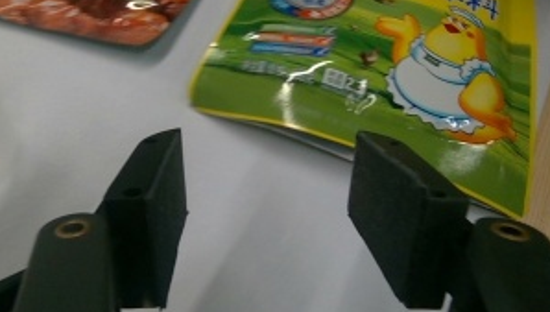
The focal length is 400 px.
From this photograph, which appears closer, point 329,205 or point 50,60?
point 329,205

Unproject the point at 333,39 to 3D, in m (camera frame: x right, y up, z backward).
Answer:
(0.026, 0.053, -0.187)

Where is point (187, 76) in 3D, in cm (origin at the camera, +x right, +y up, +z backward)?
(-4.4, 3.9, -19.6)

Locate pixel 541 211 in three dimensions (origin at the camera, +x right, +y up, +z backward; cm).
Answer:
(12.1, -2.5, -19.1)

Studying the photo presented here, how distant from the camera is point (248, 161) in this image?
0.566 ft

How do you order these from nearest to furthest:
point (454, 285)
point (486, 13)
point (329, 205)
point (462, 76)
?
point (454, 285) < point (329, 205) < point (462, 76) < point (486, 13)

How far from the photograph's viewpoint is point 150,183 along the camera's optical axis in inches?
3.15

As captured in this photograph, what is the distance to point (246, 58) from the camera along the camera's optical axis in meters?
0.184

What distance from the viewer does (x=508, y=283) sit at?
2.48 inches

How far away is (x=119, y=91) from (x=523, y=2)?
0.225m

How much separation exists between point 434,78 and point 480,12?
0.065 m

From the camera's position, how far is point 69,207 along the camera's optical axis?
0.150 meters

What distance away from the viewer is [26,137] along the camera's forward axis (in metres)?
0.165

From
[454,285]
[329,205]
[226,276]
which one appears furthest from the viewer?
[329,205]

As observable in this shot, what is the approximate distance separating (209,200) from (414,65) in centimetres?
10.8

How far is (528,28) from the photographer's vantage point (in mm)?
224

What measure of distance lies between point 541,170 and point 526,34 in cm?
7.3

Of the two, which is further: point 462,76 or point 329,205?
point 462,76

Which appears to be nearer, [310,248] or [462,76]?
[310,248]

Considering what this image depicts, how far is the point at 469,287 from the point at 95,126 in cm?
15.6

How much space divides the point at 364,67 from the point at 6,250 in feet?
0.529

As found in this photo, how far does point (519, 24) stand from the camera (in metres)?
0.225

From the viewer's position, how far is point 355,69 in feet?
0.590
